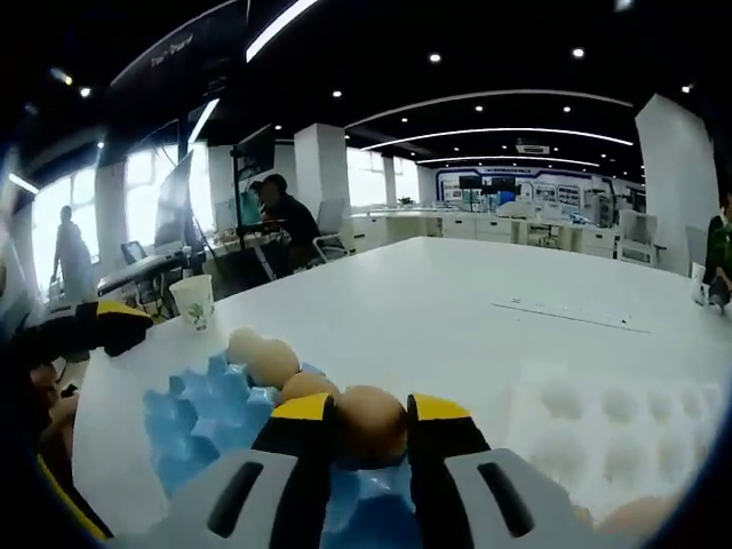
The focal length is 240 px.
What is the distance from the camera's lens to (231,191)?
390.8 centimetres

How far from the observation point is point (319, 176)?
3.973 meters

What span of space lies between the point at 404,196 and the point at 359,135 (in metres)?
2.030

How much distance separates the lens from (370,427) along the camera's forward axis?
0.090m

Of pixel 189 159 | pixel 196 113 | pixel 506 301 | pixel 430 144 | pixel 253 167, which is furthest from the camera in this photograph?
pixel 430 144

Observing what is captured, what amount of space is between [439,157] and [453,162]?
42.8cm

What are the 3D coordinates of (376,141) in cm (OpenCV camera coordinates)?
(17.5, -363.4, 539.4)

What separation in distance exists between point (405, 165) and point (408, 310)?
6.544m

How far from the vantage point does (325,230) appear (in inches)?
85.30

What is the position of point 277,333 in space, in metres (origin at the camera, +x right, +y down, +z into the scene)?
(-0.130, 0.070, 0.316)

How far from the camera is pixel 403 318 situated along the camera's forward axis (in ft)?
1.090

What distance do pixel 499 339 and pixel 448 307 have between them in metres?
0.109

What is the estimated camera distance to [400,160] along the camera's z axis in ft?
19.305

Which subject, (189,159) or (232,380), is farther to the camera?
(189,159)

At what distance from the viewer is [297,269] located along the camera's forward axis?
2.007 metres

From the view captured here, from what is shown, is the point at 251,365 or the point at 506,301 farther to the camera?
the point at 506,301

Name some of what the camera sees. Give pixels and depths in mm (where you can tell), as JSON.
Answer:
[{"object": "paper cup", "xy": [198, 300], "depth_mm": 276}, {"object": "blue egg tray", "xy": [193, 418]}, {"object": "long white table", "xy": [458, 309], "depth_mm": 340}, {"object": "white tray", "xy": [606, 423]}, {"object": "brown egg", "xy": [370, 424], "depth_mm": 91}]

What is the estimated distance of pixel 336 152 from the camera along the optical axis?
4156 millimetres
